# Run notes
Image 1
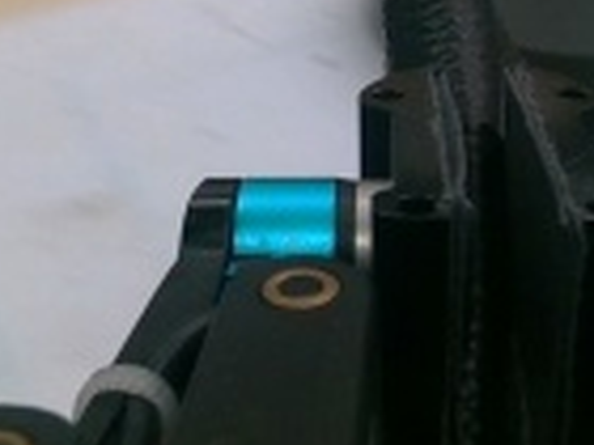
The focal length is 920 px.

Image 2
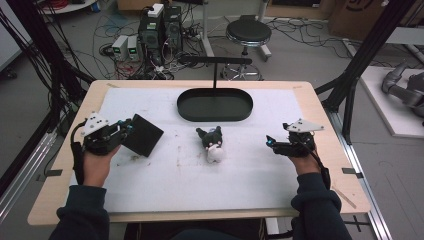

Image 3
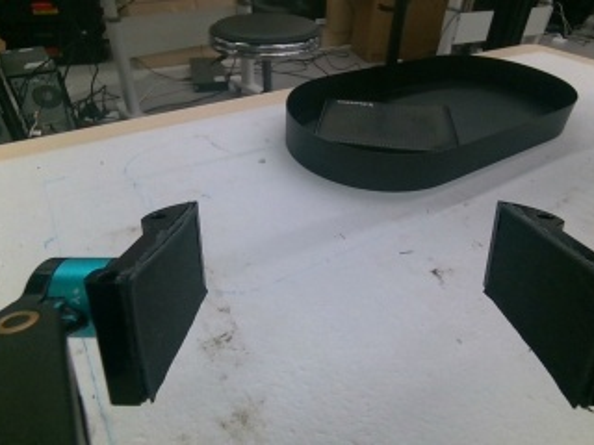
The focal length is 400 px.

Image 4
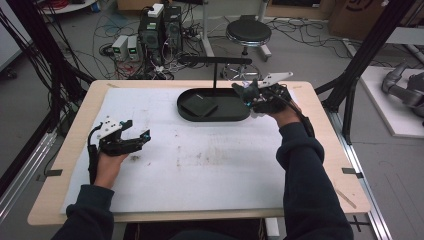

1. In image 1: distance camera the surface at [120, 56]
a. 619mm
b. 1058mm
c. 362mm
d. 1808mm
c. 362mm
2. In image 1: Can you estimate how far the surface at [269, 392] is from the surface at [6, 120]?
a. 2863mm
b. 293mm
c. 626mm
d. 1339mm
b. 293mm
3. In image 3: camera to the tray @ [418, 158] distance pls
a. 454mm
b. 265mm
b. 265mm
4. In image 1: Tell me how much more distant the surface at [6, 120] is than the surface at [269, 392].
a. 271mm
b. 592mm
a. 271mm
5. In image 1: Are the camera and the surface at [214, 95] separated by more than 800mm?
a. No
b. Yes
a. No
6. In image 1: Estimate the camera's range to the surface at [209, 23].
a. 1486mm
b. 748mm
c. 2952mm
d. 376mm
d. 376mm
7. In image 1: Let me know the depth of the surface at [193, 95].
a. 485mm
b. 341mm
b. 341mm
